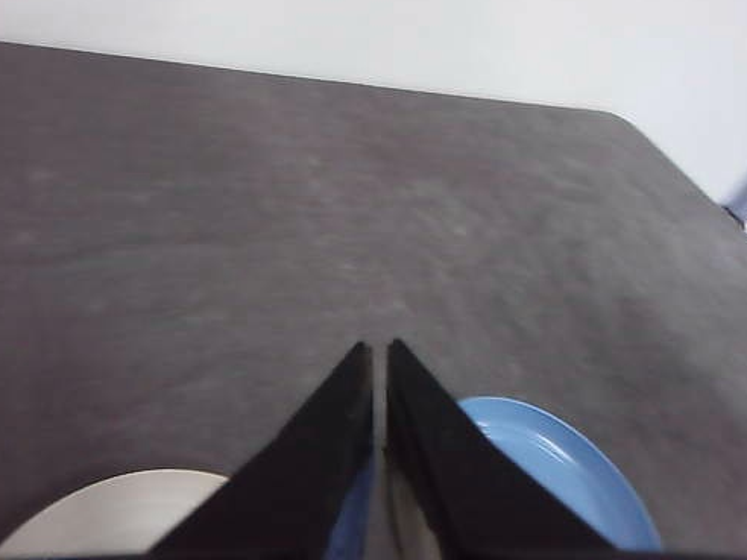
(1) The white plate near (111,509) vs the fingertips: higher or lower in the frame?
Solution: lower
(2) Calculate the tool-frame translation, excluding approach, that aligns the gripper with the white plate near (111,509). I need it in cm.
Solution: 15 to the left, 22 down
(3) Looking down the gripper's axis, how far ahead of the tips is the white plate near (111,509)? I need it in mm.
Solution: 193
